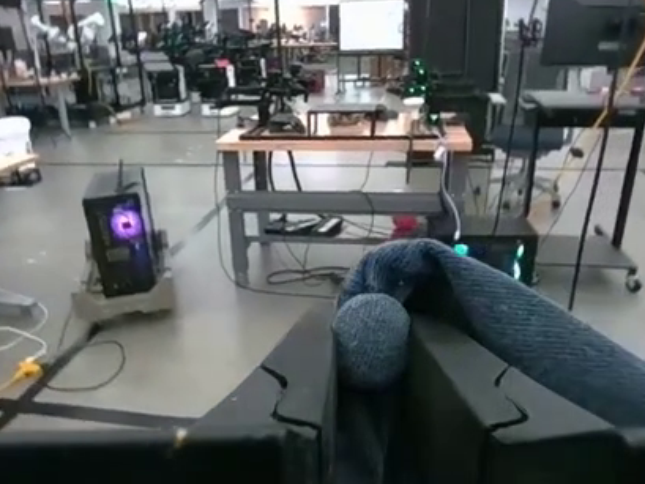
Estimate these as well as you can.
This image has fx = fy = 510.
point (136, 243) depth (from camera) (feet) ... 8
straight-line distance point (71, 320) to point (136, 243) (feet) ... 2
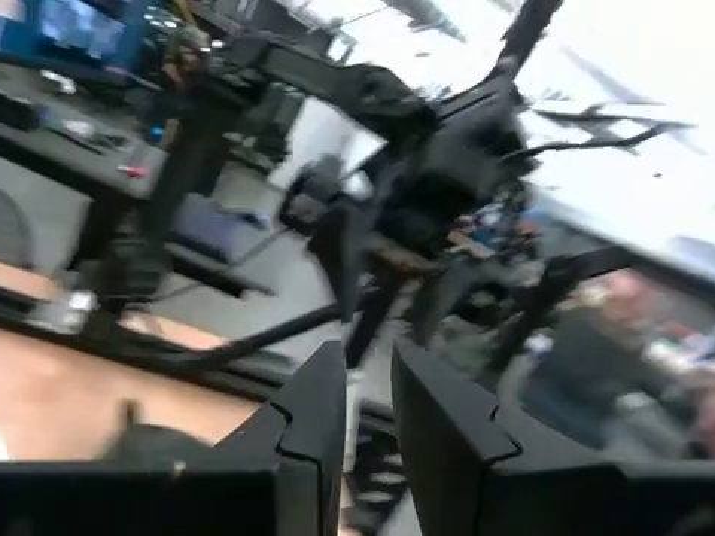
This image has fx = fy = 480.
point (532, 34) depth (from camera) (feet) ... 2
straight-line distance point (195, 361) to point (245, 244) (feet) ... 2
